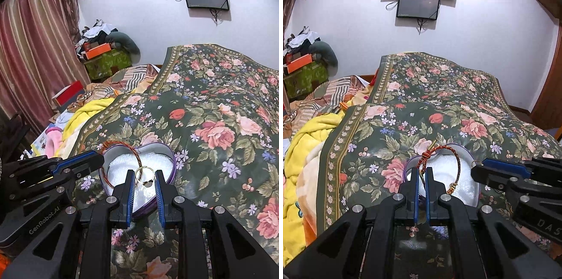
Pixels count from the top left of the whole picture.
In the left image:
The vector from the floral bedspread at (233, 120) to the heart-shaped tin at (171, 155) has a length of 135 mm.
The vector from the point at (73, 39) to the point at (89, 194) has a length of 2138 mm.
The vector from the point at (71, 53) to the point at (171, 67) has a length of 1533 mm.
